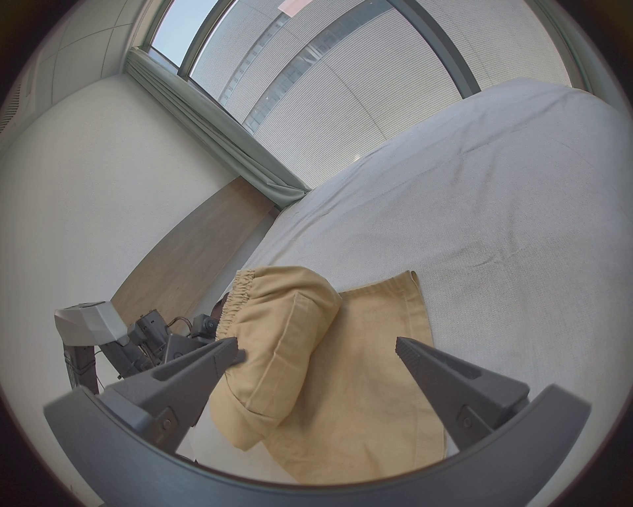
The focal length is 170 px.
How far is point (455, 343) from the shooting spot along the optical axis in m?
0.123

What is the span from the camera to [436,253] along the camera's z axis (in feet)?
0.670

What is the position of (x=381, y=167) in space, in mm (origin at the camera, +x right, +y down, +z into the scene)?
(253, -335, 587)

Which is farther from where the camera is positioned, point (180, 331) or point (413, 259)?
point (180, 331)

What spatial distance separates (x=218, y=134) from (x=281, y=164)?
547mm

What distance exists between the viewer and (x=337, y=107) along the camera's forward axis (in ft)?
2.934

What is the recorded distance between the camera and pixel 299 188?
126.1 cm

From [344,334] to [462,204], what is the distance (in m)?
0.276

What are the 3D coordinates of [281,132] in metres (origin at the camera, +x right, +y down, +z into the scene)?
(-0.246, -0.892, 1.072)

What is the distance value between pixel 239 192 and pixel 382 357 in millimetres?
1387

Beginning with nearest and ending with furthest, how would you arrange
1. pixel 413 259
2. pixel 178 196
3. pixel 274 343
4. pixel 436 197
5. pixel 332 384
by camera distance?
pixel 274 343, pixel 332 384, pixel 413 259, pixel 436 197, pixel 178 196

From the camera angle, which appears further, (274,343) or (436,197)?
(436,197)

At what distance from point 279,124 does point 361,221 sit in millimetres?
1127

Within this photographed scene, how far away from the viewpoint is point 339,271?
337 mm

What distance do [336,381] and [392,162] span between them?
0.663 meters

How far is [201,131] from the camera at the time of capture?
39.27 inches

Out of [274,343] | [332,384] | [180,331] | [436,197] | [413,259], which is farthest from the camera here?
[180,331]

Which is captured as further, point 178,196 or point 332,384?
point 178,196

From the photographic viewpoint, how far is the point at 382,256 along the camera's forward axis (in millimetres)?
280

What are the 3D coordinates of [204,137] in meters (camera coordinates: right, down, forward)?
(-0.858, -0.905, 1.015)

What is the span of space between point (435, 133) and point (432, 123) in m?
0.197

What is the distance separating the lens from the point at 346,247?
1.244 ft

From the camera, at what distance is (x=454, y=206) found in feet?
0.744
